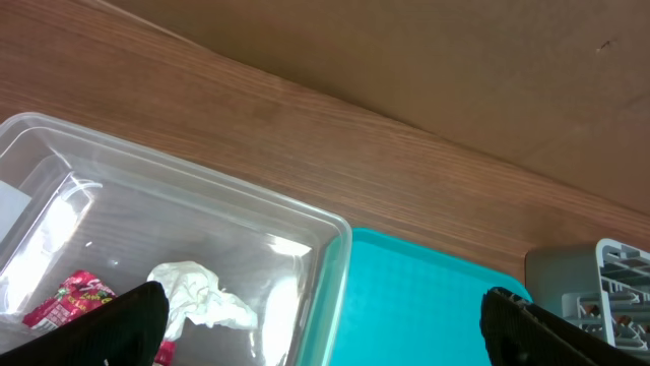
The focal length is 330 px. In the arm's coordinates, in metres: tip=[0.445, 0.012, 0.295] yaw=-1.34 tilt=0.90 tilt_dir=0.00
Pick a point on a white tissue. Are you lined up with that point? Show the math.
White tissue: pixel (199, 303)
Spot straight below the gripper: (247, 318)
Gap right in the image ≈ -0.047 m
Gap up in the image ≈ 0.012 m
Image right, in the arm's axes = (cos(yaw), sin(yaw)) = (cos(-1.34), sin(-1.34)) = (0.229, -0.973)
Image up, in the arm's axes = (-sin(yaw), cos(yaw)) = (0.973, 0.229)
Move = gap right × image right + gap up × image up = -0.047 × (0.229, -0.973) + 0.012 × (0.973, 0.229) = (0.001, 0.048) m
Target = tip + move = (0.445, 0.012) + (0.001, 0.048) = (0.446, 0.060) m
Distance to move = √(0.001² + 0.048²) = 0.048 m
Lined up (within 0.02 m)? 0.048 ≥ 0.02, so no
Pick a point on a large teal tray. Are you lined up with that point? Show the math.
Large teal tray: pixel (416, 290)
Spot straight below the gripper: (247, 318)
Gap right in the image ≈ 0.212 m
Gap up in the image ≈ 0.038 m
Image right, in the arm's axes = (cos(yaw), sin(yaw)) = (cos(-1.34), sin(-1.34)) = (0.229, -0.973)
Image up, in the arm's axes = (-sin(yaw), cos(yaw)) = (0.973, 0.229)
Move = gap right × image right + gap up × image up = 0.212 × (0.229, -0.973) + 0.038 × (0.973, 0.229) = (0.086, -0.198) m
Target = tip + move = (0.445, 0.012) + (0.086, -0.198) = (0.531, -0.186) m
Distance to move = √(0.086² + (-0.198)²) = 0.216 m
Lined up (within 0.02 m)? 0.216 ≥ 0.02, so no
